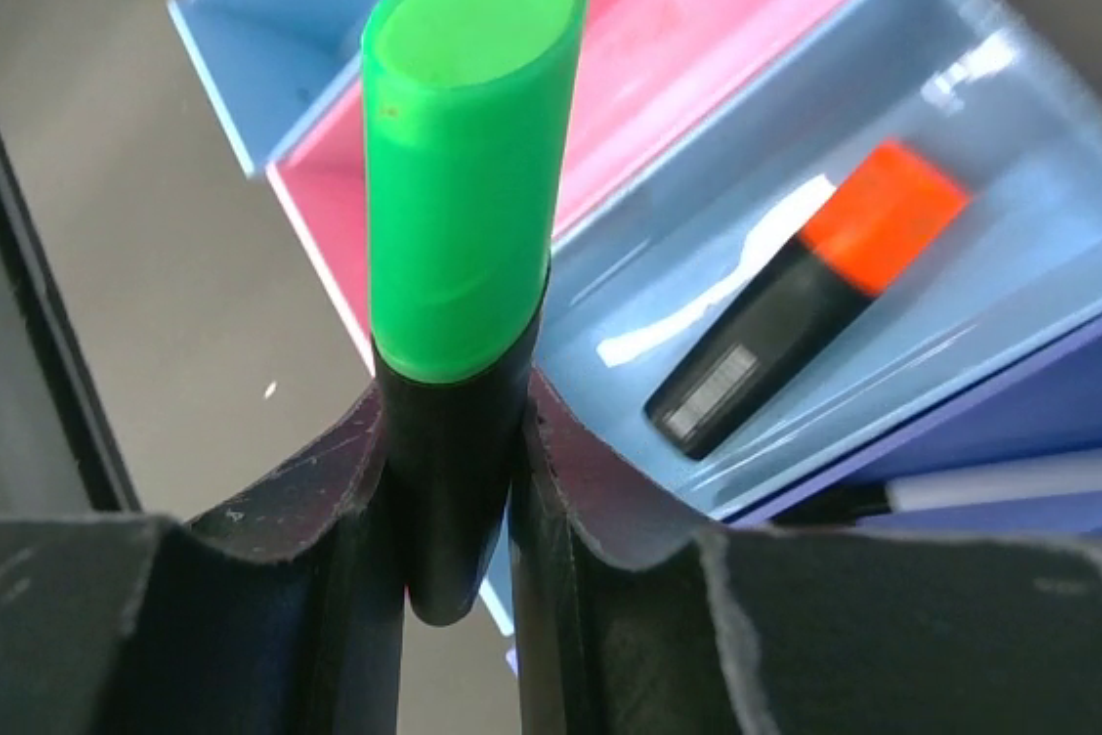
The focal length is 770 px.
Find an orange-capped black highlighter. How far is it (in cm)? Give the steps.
Pixel: (891, 208)
Opposite edges: (665, 434), (933, 166)
Apparent span = √((933 - 665)² + (434 - 166)²) = 379 px
Real span ≈ 10.3 cm
Distance from the camera = focal length · real span / apparent span = 770 · 10.3 / 379 = 20.9 cm
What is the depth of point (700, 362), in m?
0.23
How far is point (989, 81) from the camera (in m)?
0.20
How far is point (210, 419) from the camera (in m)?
0.36
